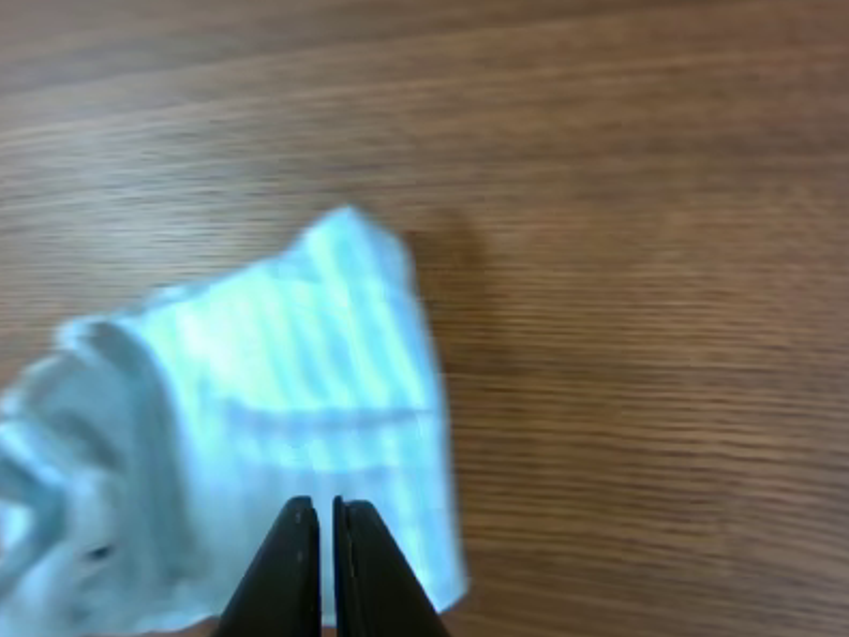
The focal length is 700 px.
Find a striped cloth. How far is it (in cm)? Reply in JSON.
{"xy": [241, 395], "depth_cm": 21.2}
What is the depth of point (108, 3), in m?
0.248
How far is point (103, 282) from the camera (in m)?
0.250
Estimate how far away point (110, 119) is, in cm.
24.8
